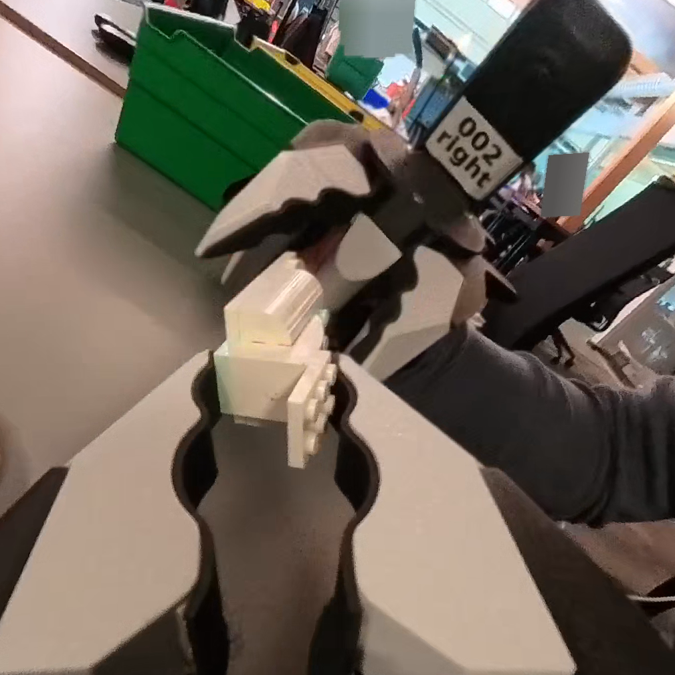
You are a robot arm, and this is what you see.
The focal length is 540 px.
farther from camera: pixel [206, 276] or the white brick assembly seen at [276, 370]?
pixel [206, 276]
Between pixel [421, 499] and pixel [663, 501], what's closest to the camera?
pixel [421, 499]
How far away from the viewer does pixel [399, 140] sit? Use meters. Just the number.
0.277
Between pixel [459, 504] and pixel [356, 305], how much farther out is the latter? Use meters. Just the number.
0.178
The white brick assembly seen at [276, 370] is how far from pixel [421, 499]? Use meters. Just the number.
0.047
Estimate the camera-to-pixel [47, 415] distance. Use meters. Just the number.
0.190
